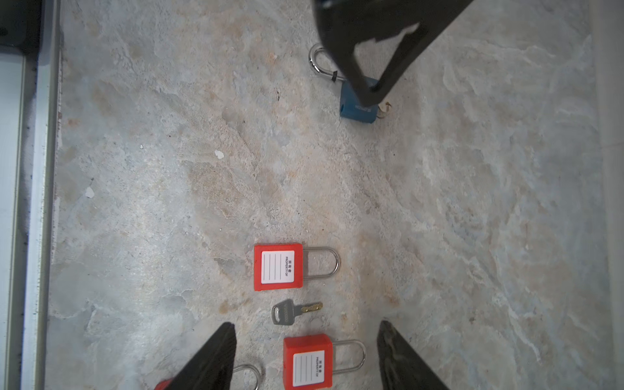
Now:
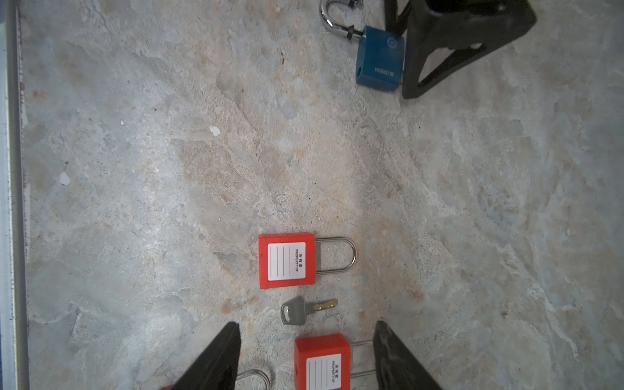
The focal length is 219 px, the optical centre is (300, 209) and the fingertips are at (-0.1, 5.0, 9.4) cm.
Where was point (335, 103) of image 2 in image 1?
[322, 133]
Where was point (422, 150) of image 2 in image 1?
[397, 174]
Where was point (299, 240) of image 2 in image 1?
[289, 248]
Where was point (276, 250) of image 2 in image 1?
[269, 257]
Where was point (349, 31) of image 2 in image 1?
[333, 75]
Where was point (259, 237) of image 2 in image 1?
[255, 246]
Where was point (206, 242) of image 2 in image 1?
[208, 249]
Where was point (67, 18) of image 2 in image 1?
[101, 62]
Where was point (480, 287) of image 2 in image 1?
[450, 295]
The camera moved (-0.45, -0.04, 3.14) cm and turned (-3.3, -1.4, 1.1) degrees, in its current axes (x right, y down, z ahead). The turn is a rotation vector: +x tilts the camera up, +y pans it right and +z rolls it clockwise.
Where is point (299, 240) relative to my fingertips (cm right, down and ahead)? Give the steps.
Same point in image 1: (289, 248)
Lens distortion: small
Without the rotation = (289, 248) rotated by (3.3, 1.4, -1.1) degrees = (295, 235)
Parallax in y = 235 - 240 = -5 px, too small to triangulate
Depth ~ 17.7 cm
Right of the camera ~ -0.1 cm
Down from the camera ~ 2.3 cm
Offset = (right, down, depth) - fingertips = (-0.1, 2.3, 17.7) - (-0.1, 5.0, 9.4) = (0.0, -2.7, 8.3) cm
Between the fingers? no
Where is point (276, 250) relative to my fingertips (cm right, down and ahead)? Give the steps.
Same point in image 1: (269, 257)
Lens distortion: small
Without the rotation = (269, 257) rotated by (3.3, 1.4, -1.1) degrees = (276, 244)
Parallax in y = 244 - 250 = -6 px, too small to triangulate
Depth ~ 17.3 cm
Right of the camera ~ -1.9 cm
Down from the camera ~ 3.0 cm
Offset = (right, down, depth) - fingertips = (-1.9, 3.0, 17.3) - (-0.1, 5.0, 9.4) = (-1.8, -2.0, 7.9) cm
Between the fingers? no
